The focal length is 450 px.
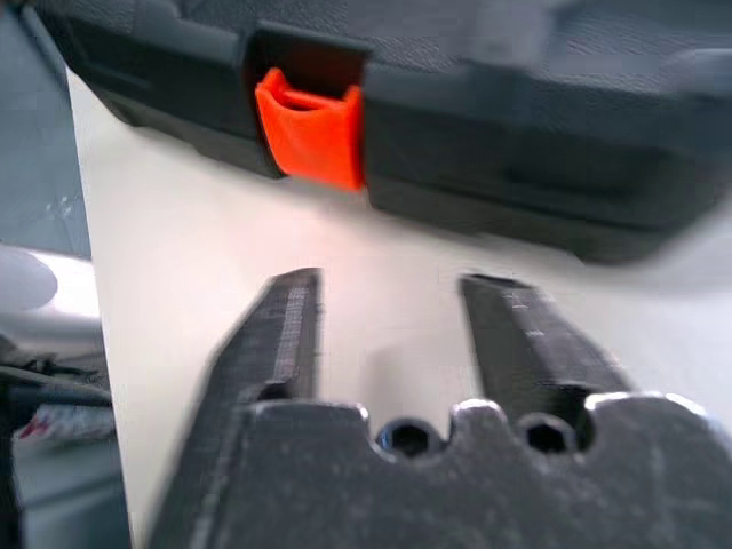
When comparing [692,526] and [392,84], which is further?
[392,84]

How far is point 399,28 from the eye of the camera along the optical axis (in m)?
0.117

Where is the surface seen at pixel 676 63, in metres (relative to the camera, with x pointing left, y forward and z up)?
(-0.072, 0.101, 0.047)

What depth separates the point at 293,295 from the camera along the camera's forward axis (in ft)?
0.274

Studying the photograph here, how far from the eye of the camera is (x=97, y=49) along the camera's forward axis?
0.153m

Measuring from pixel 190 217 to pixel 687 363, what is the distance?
6.59 inches

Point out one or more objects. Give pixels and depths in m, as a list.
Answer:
- latch (308, 132): 0.132 m

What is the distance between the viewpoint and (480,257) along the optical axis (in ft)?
0.485

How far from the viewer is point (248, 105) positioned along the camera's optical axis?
0.452 ft

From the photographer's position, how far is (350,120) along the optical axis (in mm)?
125

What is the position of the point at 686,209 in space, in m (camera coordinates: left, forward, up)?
(-0.082, 0.111, 0.015)

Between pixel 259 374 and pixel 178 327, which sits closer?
pixel 259 374

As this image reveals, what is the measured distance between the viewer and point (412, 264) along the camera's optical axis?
15.1 centimetres

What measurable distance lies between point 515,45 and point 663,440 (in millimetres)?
92

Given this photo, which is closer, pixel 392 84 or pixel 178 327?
pixel 392 84

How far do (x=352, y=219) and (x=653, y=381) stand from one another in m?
0.104

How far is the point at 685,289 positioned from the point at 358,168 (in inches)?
4.07

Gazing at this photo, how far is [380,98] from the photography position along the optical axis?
0.377 feet
